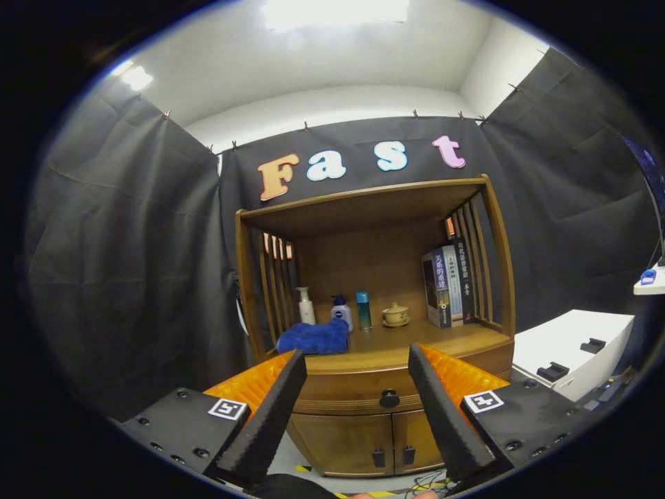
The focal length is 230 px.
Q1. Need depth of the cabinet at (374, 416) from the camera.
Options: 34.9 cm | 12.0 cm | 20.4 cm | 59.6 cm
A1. 34.9 cm

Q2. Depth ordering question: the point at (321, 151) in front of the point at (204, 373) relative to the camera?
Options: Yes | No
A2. No

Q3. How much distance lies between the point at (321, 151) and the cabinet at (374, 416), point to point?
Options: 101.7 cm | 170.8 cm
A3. 170.8 cm

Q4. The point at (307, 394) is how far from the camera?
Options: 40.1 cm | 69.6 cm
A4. 40.1 cm

